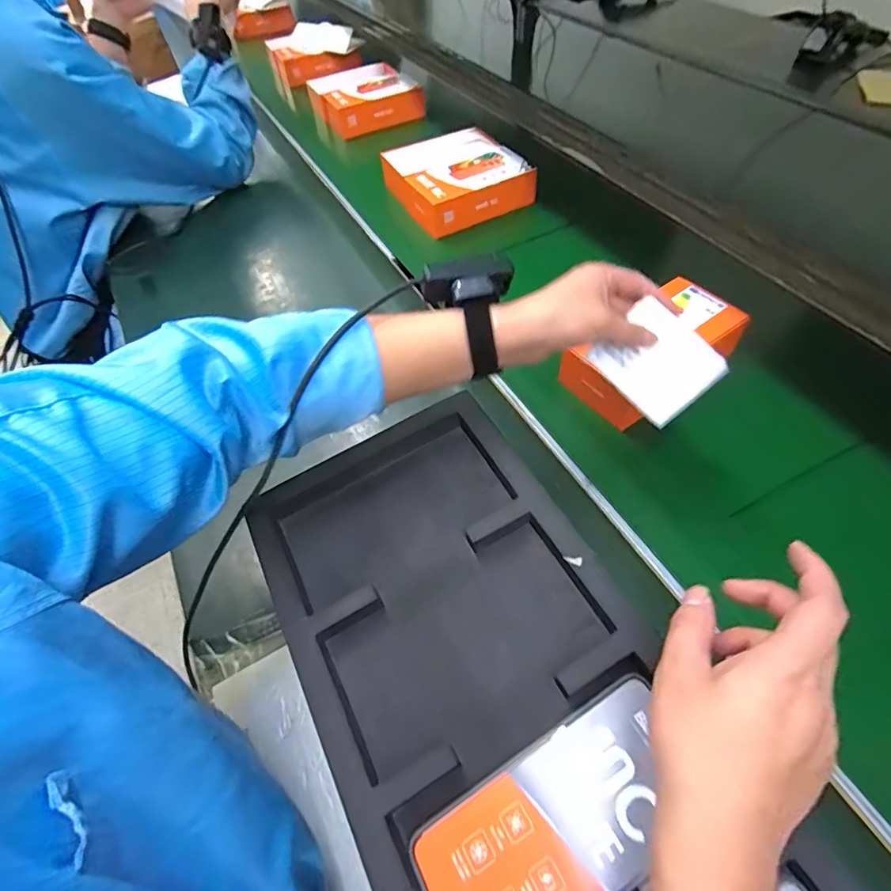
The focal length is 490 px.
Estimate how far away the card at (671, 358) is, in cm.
40.1
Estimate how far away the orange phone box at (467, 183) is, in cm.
82.8
